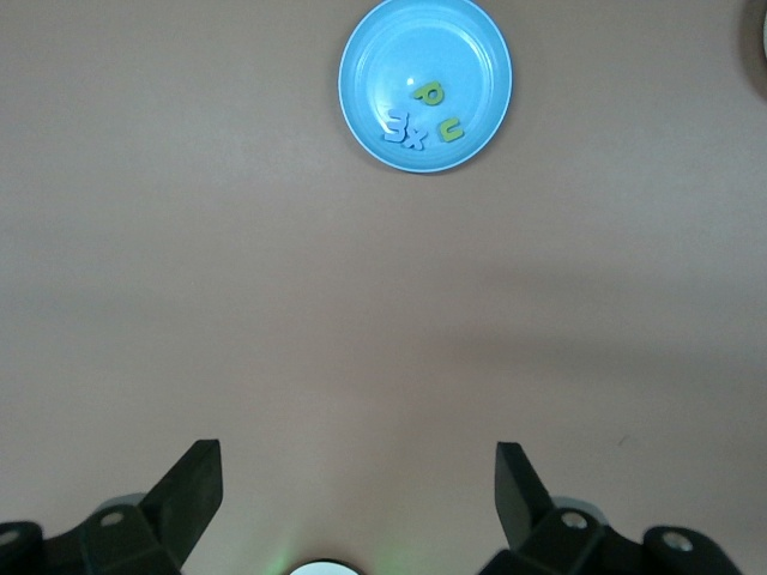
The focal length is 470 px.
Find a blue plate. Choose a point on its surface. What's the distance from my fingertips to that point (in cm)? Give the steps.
Where the fingertips would meet: pixel (358, 468), depth ≈ 16.4 cm
Blue plate: pixel (391, 55), depth ≈ 54.5 cm
Forward = object depth − fingertip depth = 54.5 − 16.4 = 38.1 cm
Right of the fingertips ≈ 1.5 cm
Down from the fingertips ≈ -34.2 cm
Distance = √(forward² + right² + down²) = √(38.1² + 1.5² + (-34.2)²) = 51.2 cm
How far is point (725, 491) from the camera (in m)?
0.64
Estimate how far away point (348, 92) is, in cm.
54.3
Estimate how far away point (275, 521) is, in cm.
68.4
